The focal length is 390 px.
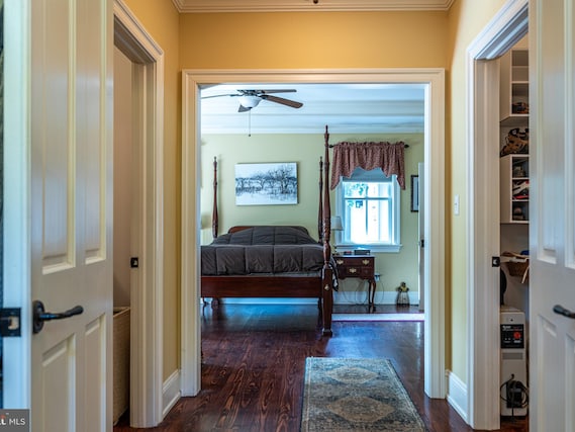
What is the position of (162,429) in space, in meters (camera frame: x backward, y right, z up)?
(-2.11, -0.69, -1.17)

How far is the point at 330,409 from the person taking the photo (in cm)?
235

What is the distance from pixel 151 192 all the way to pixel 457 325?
6.61 feet

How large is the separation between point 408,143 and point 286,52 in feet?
11.5

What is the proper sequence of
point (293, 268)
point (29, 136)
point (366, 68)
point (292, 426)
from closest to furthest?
point (29, 136)
point (292, 426)
point (366, 68)
point (293, 268)

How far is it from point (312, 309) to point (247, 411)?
3012mm

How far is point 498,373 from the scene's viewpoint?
2176mm

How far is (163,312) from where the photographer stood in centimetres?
227

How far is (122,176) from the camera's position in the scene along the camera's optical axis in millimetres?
2338

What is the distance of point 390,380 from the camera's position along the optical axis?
9.18 ft

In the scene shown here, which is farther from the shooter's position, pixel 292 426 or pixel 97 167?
pixel 292 426

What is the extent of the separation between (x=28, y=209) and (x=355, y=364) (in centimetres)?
280

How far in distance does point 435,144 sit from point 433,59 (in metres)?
0.57

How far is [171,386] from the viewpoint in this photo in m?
2.39

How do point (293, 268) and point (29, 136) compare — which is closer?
point (29, 136)

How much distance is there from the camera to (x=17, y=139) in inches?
33.9

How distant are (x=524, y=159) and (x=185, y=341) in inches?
97.0

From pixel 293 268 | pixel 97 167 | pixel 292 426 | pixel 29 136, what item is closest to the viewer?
pixel 29 136

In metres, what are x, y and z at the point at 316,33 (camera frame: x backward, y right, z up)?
(-2.59, 0.20, 1.22)

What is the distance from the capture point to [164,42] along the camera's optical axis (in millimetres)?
2319

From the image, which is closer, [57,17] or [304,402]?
[57,17]

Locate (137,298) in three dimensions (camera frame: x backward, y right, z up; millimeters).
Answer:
(-2144, -835, -462)

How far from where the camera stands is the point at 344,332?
4.11 m
